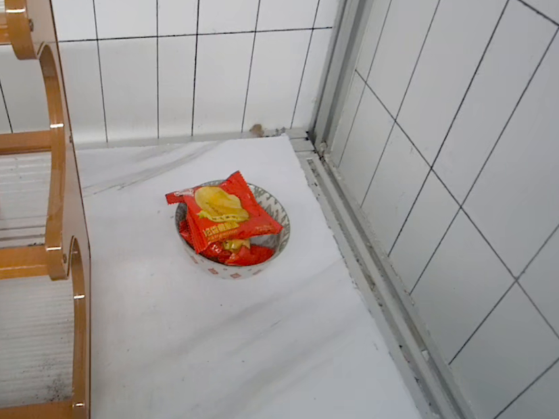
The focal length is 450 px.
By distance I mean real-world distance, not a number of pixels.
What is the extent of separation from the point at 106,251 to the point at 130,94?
0.755ft

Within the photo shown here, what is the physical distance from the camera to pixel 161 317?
0.442m

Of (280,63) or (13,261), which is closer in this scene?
(13,261)

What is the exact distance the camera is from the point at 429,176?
0.522m

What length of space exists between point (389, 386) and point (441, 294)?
116mm

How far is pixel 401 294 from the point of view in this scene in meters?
0.560

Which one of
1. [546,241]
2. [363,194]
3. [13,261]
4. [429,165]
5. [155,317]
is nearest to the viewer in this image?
[13,261]

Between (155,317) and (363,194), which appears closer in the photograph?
(155,317)

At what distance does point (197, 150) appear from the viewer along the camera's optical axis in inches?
24.85

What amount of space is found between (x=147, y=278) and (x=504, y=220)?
1.077 feet

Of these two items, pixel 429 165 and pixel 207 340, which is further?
pixel 429 165

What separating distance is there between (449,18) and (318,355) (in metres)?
0.318

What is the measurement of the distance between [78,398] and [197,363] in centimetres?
11.6

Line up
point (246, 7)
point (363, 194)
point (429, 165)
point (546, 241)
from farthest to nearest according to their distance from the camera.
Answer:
point (363, 194), point (246, 7), point (429, 165), point (546, 241)

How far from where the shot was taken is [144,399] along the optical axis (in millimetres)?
384

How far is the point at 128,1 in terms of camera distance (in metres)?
0.522

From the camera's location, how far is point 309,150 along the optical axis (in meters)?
0.704

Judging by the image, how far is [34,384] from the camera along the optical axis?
0.365 metres

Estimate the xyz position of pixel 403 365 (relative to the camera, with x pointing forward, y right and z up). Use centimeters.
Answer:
(48.9, 11.1, -14.2)

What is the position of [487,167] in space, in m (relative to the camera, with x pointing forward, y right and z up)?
(0.450, 0.170, 0.034)

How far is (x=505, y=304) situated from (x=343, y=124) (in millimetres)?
319

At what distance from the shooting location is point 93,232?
1.623 ft

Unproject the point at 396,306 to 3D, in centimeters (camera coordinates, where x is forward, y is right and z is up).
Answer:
(54.4, 11.8, -9.8)
